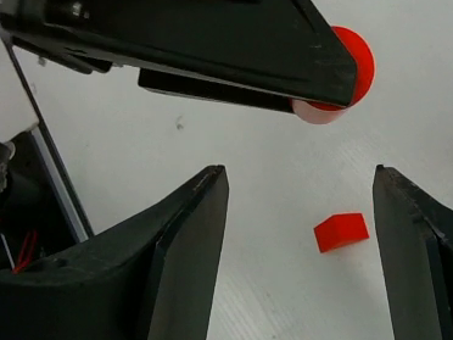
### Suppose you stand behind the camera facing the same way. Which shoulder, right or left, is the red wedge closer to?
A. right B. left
A.

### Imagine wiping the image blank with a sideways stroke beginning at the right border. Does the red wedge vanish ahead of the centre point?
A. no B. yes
B.

